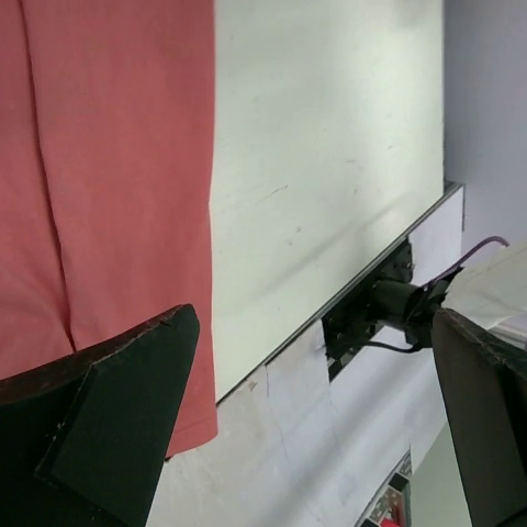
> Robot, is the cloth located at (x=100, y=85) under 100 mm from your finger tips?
no
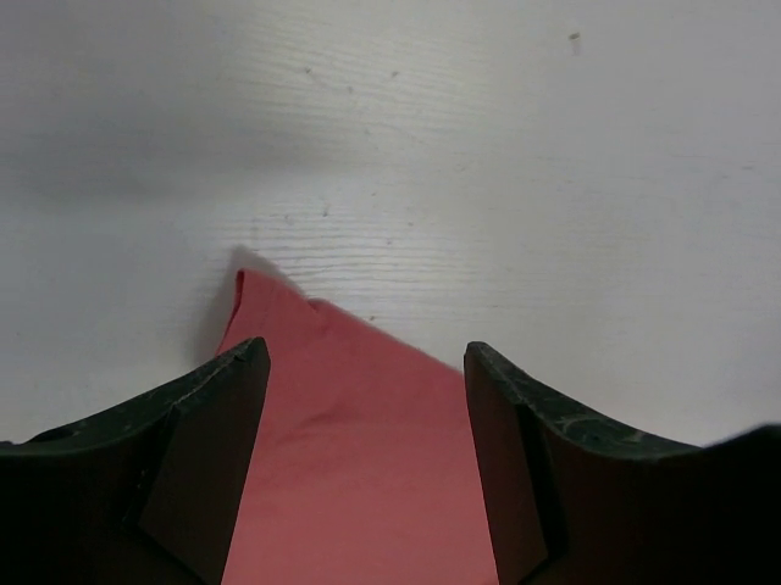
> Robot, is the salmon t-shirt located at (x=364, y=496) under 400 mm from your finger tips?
yes
